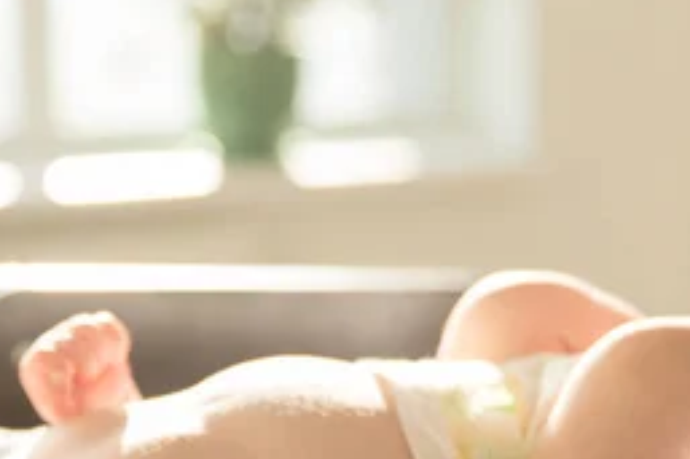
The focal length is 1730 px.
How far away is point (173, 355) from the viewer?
1569mm

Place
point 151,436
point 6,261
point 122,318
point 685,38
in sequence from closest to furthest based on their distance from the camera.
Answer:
point 151,436 → point 122,318 → point 6,261 → point 685,38

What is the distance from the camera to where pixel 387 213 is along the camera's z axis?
8.97ft

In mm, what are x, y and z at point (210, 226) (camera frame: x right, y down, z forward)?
(-201, -4, 2588)

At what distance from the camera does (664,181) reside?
295 cm

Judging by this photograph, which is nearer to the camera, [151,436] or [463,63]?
[151,436]

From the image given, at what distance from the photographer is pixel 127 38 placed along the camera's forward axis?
286 cm

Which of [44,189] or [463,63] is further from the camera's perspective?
[463,63]

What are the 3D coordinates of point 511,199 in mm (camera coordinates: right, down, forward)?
(271, -48, 2831)

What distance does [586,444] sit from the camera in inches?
43.6

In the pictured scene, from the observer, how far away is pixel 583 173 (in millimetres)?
2896

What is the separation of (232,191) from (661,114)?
80cm

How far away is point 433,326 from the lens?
158 centimetres

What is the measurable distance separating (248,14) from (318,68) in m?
0.39

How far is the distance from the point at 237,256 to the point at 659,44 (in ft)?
2.71

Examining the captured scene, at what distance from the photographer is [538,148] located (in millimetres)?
2853

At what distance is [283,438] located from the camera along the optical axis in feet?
3.87

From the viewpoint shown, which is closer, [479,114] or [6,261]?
[6,261]

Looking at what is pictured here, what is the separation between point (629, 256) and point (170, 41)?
0.85m

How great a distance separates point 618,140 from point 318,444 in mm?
1832

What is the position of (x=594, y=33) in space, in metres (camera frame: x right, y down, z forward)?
(0.41, -0.32, 2.87)

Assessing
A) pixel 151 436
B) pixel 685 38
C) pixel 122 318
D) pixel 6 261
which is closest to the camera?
pixel 151 436

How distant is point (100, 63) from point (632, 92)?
0.88 m
